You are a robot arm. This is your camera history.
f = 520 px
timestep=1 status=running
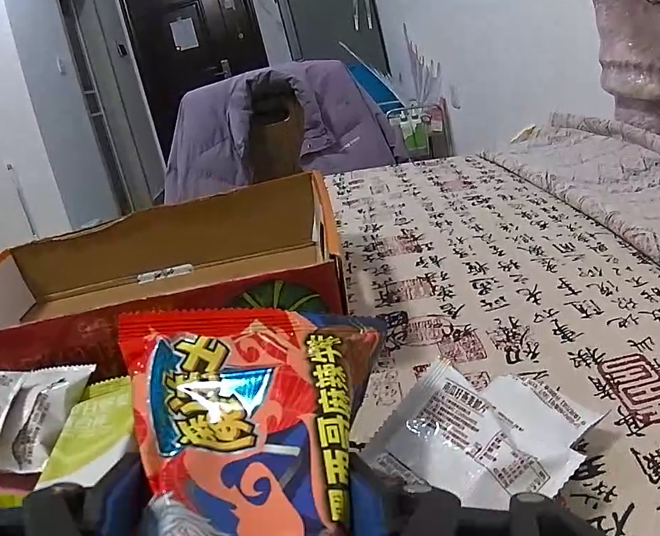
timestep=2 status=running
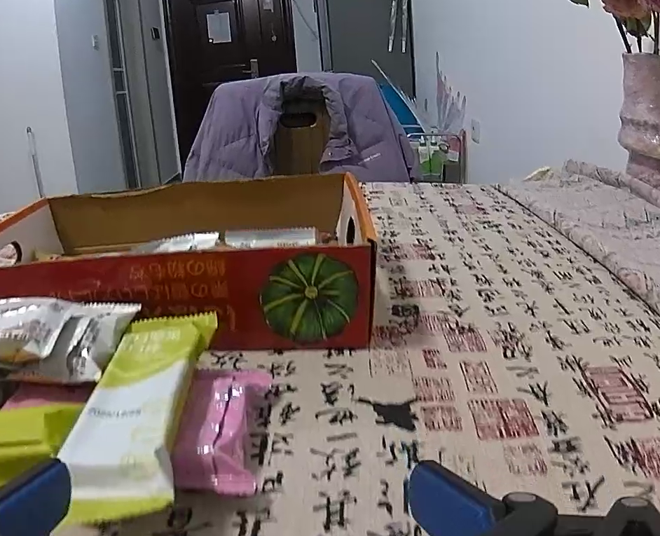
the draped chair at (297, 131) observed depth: 52.0 inches
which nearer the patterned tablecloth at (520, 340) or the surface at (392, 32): the patterned tablecloth at (520, 340)
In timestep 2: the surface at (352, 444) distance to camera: 9.5 inches
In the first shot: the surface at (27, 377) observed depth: 9.3 inches
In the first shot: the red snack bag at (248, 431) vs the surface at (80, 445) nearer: the red snack bag at (248, 431)
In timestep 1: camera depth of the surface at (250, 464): 4.8 inches
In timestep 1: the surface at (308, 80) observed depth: 48.4 inches
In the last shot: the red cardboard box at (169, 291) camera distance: 12.1 inches
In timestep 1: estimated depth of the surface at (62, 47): 116.7 inches
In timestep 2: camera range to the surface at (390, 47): 117.7 inches
